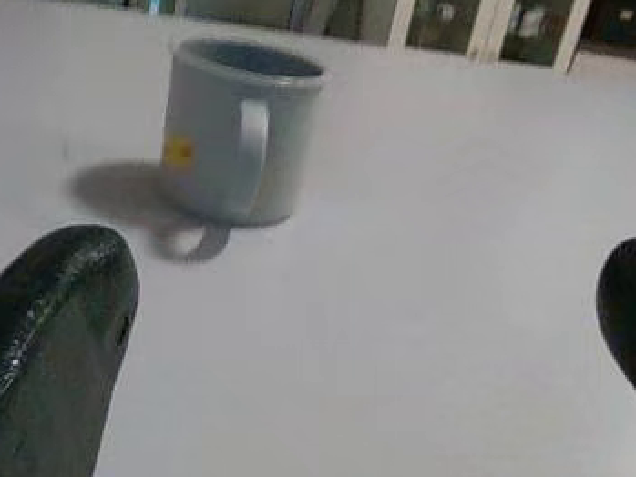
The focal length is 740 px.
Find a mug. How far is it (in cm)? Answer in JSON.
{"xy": [239, 128], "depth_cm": 34.2}
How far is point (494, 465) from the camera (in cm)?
25.2
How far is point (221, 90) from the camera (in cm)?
33.8
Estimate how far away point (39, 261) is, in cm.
8.1
